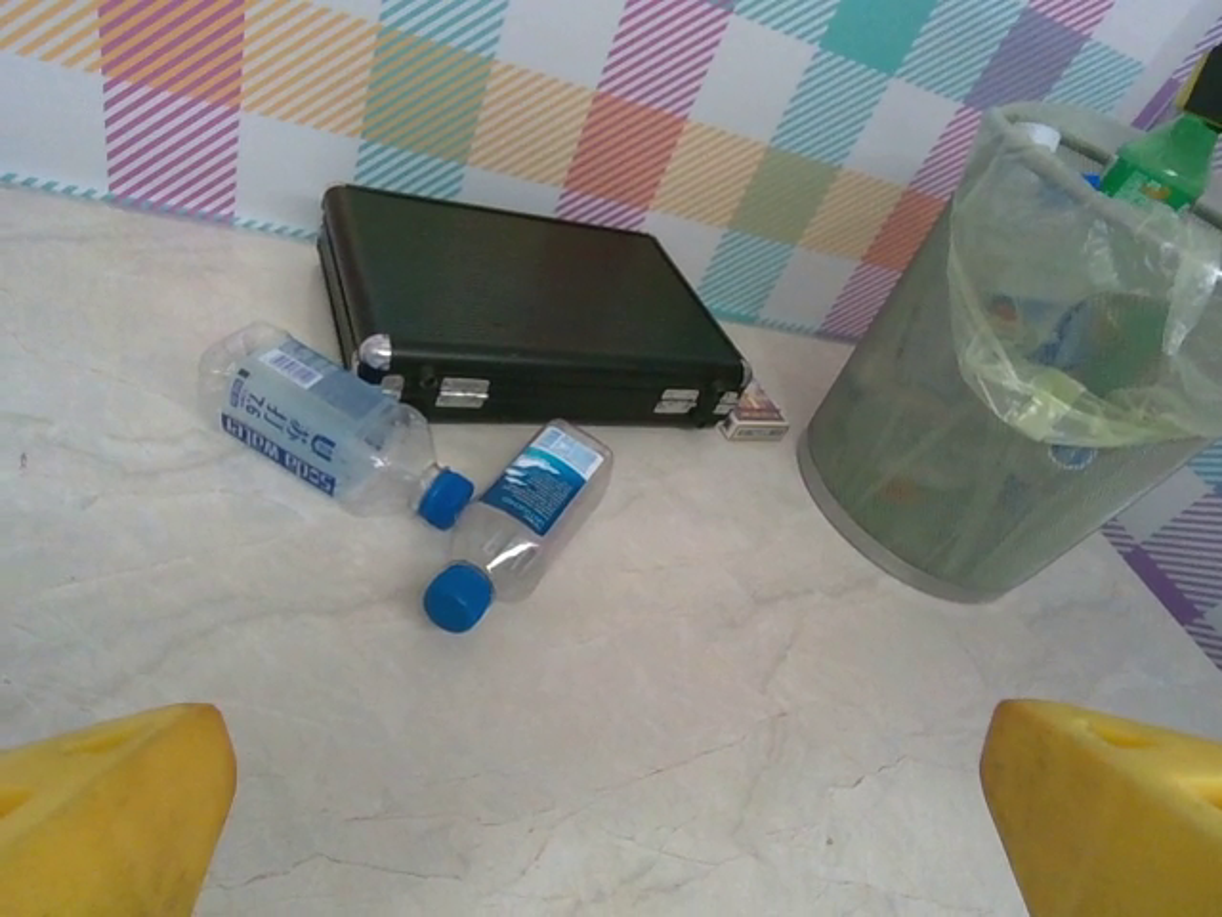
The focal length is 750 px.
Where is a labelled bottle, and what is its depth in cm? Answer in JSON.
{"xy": [358, 444], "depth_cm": 39.9}
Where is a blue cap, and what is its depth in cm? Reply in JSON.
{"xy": [461, 591], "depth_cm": 36.7}
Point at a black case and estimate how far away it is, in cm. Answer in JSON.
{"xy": [489, 314], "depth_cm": 50.6}
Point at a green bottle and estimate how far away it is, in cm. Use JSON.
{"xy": [1159, 167], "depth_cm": 46.0}
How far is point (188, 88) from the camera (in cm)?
53.9
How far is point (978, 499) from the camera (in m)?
0.505
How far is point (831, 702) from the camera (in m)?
0.459
